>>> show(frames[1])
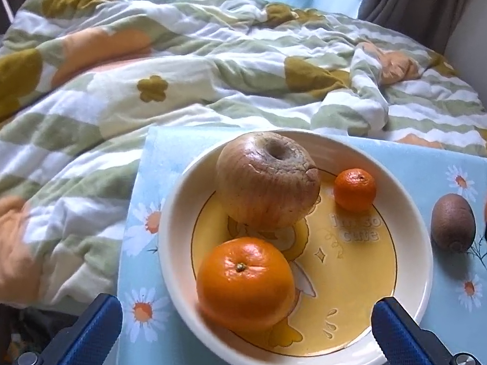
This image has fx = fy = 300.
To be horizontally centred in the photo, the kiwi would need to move left.
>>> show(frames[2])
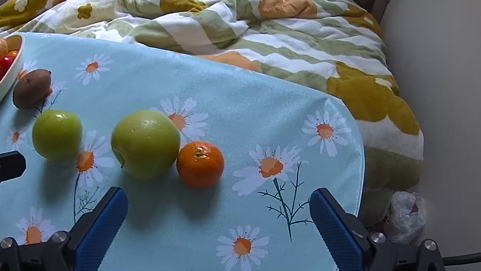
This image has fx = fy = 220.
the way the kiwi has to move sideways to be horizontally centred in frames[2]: right.
